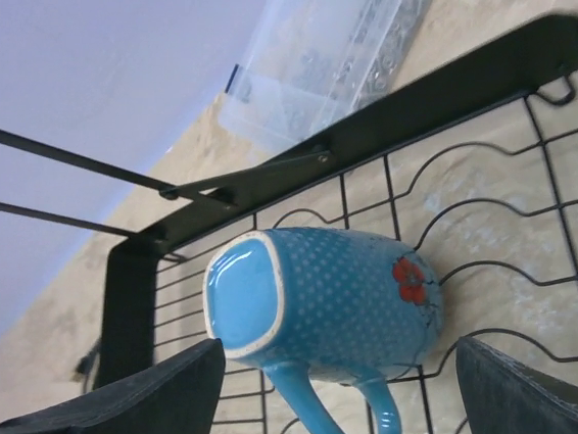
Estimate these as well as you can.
Prompt: left or right: which way should the dish rack @ (506, 76) move to be centred horizontally in the shot?
1. left 2. right
Response: 1.

Prompt: Is the straight-line separation between the blue cup and the gripper's fingertips more than 5.6cm?
1. Yes 2. No
Response: 2.

Prompt: As the frame is displayed, does the dish rack @ (506, 76) sit down or up from the blue cup?
1. up 2. down
Response: 1.

